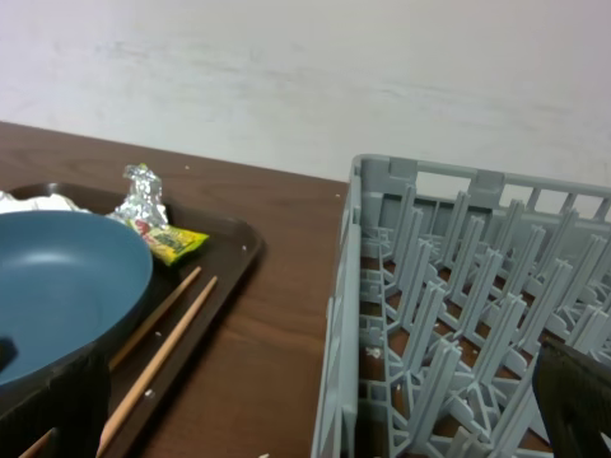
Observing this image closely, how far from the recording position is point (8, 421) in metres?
0.062

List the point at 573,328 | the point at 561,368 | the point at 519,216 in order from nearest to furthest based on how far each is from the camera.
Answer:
the point at 561,368 → the point at 573,328 → the point at 519,216

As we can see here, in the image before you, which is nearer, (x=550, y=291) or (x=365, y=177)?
(x=550, y=291)

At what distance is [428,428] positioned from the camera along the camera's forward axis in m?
0.241

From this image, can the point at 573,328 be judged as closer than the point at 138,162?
Yes

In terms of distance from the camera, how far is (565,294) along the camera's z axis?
0.379 meters

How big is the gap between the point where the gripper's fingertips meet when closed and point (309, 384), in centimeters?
22.2

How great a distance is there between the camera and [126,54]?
0.611m

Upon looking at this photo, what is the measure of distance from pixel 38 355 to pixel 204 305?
4.77 inches

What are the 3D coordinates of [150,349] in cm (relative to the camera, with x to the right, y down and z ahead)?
(-11.5, 9.0, 31.3)

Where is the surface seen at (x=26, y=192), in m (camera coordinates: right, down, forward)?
(-0.319, -0.042, 0.484)

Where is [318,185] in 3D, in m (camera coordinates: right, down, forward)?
(0.021, -0.065, 0.613)

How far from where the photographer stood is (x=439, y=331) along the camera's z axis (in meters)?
0.351

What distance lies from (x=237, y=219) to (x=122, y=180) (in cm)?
19.8

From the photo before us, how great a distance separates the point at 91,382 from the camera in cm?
7.9

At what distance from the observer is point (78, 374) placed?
77 millimetres

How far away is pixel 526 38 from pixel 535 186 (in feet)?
0.650

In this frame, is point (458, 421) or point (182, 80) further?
point (182, 80)

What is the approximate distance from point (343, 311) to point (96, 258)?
254 millimetres

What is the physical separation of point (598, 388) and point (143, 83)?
67.8cm

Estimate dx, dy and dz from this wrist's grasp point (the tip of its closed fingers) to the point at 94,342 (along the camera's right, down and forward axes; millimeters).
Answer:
(-132, 35, 162)

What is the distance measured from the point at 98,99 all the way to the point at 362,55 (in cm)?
41.5

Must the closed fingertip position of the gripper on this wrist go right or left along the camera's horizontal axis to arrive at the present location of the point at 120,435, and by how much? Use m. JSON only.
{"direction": "left", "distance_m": 0.043}

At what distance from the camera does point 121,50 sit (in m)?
0.610

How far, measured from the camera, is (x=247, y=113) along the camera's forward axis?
0.612m

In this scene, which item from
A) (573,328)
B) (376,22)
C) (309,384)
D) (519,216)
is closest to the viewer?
(309,384)

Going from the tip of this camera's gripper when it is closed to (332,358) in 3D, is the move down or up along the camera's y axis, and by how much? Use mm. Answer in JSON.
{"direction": "down", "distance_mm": 42}
